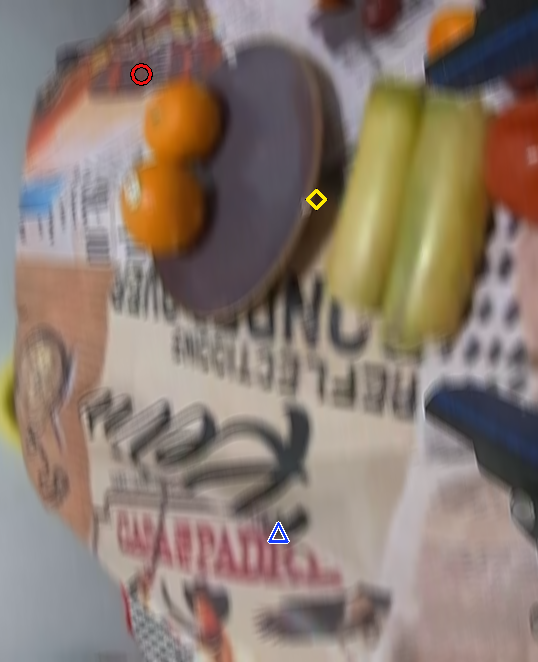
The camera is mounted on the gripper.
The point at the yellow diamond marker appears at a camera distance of 252 millimeters.
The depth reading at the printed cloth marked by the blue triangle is 248 millimeters.
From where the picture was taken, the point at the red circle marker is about 408 millimeters away.
